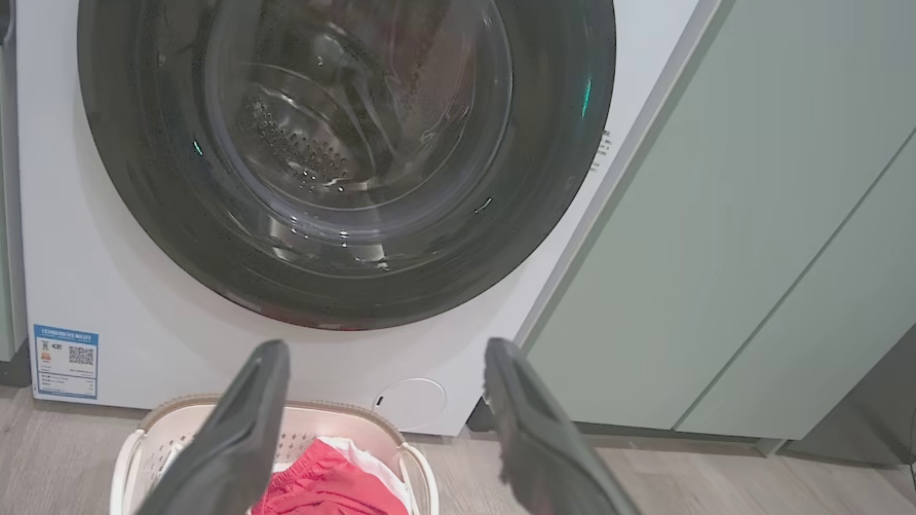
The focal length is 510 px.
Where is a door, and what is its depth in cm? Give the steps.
Location: (348, 124)
Edge pixels: (94, 135), (600, 135)
Apparent span = 600 − 94 = 506 px
True span ≈ 48.2 cm
Distance from the camera = focal length × true span / apparent span = 510 × 48.2 / 506 = 48.6 cm
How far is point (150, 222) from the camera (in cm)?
49.3
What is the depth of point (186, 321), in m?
0.598
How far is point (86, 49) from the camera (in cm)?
40.4
